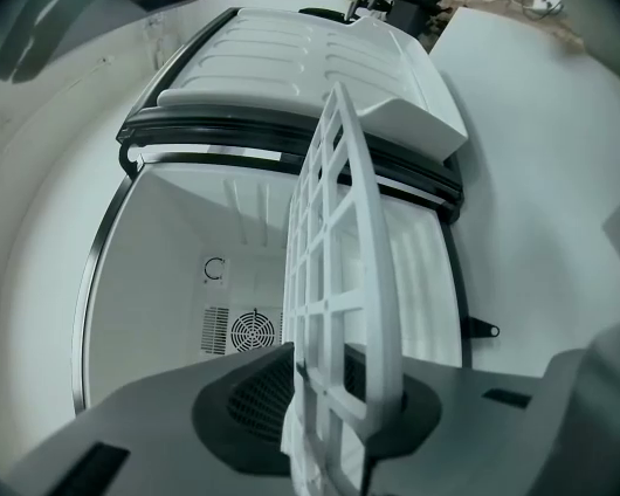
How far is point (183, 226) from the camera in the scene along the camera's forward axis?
257mm

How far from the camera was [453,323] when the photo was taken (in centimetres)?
18.0

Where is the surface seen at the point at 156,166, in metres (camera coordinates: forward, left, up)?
(0.159, 0.180, 0.097)

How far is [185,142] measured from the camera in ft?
0.46

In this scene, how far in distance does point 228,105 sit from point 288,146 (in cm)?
7.4

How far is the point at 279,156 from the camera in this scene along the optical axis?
7.41 inches

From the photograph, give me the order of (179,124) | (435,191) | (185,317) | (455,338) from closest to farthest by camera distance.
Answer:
(179,124)
(455,338)
(435,191)
(185,317)

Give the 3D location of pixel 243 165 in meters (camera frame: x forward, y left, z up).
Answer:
(0.184, 0.075, 0.094)

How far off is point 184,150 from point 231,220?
0.409 feet

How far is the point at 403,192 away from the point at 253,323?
0.34 metres

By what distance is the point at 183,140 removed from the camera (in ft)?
0.46

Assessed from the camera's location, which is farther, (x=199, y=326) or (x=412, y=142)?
(x=199, y=326)

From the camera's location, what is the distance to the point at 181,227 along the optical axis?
25.6 cm

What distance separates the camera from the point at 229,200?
0.22m

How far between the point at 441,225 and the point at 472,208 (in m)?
0.06

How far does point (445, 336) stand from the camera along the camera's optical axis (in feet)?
0.61

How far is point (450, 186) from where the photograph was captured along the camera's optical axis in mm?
205

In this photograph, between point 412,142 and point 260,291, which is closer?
point 412,142

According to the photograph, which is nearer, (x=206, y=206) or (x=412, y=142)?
(x=412, y=142)

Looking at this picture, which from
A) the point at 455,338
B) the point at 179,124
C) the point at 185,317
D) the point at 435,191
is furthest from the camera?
the point at 185,317

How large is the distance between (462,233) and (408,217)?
0.314ft

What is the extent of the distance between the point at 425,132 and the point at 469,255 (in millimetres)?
186

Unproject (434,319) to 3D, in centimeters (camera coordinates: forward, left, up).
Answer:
(20.6, -17.5, -10.0)
